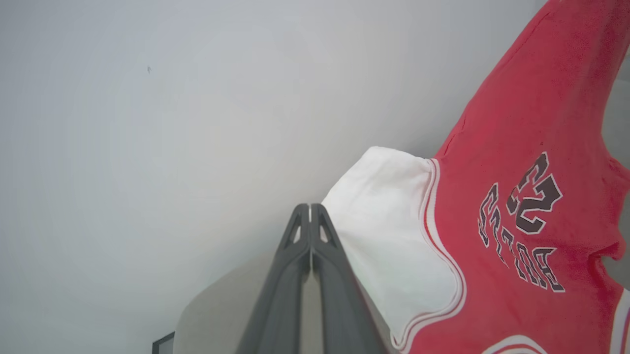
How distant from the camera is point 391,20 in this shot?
15.04 inches

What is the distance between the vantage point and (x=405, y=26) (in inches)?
15.60

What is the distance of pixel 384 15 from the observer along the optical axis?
374 millimetres

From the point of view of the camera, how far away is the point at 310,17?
338 millimetres

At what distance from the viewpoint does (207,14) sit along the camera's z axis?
0.985ft

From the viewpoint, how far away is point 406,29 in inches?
15.76

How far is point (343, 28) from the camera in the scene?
0.364 m

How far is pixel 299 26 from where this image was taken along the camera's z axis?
340 millimetres

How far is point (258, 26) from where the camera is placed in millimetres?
322
